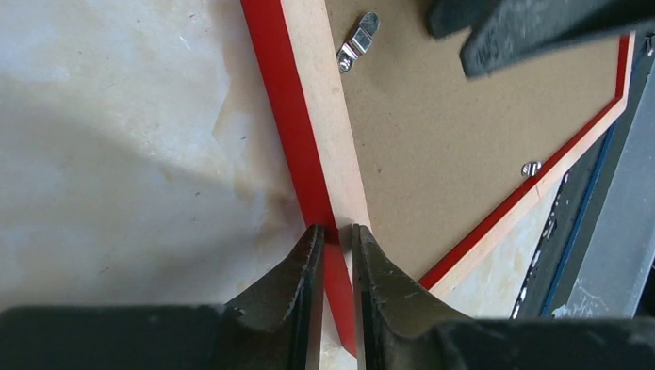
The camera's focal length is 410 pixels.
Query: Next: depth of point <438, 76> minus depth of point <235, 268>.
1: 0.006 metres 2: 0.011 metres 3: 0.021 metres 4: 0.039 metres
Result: 4: 0.039 metres
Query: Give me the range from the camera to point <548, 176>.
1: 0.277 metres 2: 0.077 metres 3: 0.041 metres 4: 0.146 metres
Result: 1: 0.277 metres
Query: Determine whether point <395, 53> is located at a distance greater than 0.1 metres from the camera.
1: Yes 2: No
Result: 1: Yes
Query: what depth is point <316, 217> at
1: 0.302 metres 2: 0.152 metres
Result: 2: 0.152 metres
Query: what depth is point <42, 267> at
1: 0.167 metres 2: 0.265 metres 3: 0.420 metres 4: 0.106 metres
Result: 4: 0.106 metres
